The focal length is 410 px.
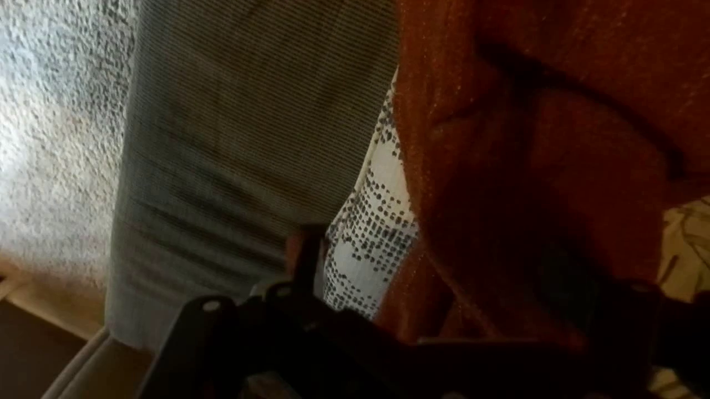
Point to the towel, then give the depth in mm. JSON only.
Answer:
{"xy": [560, 144], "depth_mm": 241}

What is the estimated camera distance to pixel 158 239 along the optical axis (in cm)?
62.7

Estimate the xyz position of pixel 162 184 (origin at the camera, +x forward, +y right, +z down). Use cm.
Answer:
(57.8, -27.8, -2.5)

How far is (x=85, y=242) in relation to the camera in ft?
3.987

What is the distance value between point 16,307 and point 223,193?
125.1 cm

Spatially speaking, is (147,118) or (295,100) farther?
(147,118)

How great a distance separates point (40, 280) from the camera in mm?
1348

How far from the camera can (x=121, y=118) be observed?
98.2 cm

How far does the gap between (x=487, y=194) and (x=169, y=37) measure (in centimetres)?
41.8

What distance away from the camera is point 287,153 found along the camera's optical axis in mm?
519

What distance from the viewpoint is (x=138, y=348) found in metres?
0.777

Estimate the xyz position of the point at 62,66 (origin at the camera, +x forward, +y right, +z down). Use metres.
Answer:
(0.931, -0.675, -0.312)

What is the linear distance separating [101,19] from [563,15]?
961mm

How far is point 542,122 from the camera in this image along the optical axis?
0.243 meters

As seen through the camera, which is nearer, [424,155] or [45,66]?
[424,155]

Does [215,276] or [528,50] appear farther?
[215,276]

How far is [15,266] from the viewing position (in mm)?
1337

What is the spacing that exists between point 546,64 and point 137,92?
0.491 m
